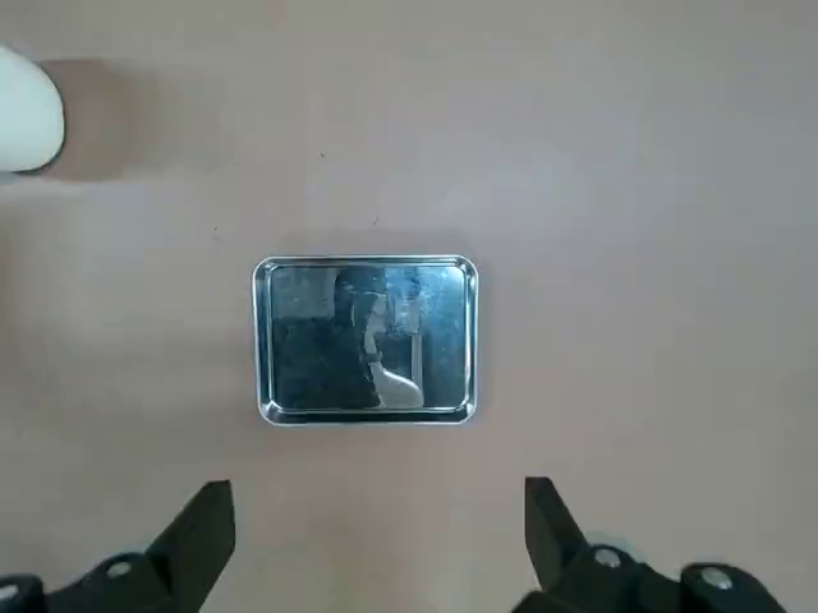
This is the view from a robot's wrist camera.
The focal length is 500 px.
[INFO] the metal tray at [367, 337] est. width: 269 millimeters
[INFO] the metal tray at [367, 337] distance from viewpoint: 603 millimeters
